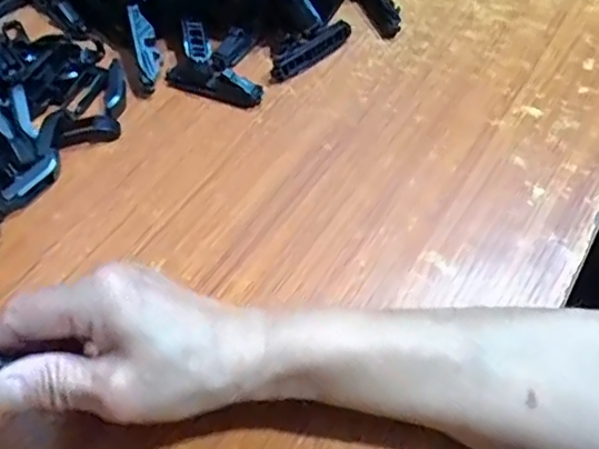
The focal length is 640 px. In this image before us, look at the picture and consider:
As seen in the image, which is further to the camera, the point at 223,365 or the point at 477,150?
the point at 477,150

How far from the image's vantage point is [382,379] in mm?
299

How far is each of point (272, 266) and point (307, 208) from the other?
0.174 feet

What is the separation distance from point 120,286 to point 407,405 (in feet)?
0.465

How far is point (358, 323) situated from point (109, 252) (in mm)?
177

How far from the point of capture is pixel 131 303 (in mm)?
278

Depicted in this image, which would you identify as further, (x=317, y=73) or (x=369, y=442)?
(x=317, y=73)

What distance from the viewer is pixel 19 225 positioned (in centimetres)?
42.0

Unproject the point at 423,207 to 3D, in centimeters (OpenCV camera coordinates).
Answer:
(8.1, -1.1, 41.9)

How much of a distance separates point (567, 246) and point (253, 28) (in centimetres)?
29.7

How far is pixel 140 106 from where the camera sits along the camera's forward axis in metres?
0.484

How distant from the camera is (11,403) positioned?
0.278m

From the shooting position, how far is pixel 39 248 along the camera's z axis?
410 millimetres

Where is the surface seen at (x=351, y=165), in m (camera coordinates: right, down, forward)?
(0.036, -0.041, 0.446)

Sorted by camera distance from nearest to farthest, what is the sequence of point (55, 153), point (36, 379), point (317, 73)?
point (36, 379) < point (55, 153) < point (317, 73)

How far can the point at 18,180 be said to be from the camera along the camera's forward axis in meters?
0.422

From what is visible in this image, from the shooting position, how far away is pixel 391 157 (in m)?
0.445

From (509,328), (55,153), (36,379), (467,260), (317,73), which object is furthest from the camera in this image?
(317,73)

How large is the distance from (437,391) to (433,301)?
0.276 ft

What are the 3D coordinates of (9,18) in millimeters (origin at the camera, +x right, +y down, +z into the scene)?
(-252, -179, 555)

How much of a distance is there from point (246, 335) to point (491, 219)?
194 mm

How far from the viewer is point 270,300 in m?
0.375

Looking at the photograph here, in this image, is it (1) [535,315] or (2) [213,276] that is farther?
(2) [213,276]
